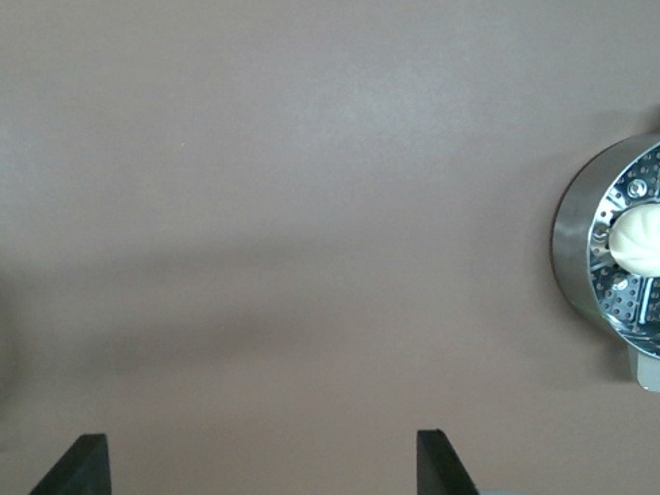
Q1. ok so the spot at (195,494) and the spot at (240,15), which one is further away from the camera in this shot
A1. spot at (195,494)

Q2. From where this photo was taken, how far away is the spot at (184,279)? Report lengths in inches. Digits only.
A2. 23.2

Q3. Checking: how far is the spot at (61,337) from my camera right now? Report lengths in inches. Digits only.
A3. 23.5

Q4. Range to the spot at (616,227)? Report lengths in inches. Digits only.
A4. 22.6

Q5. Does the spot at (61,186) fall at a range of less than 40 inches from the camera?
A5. yes

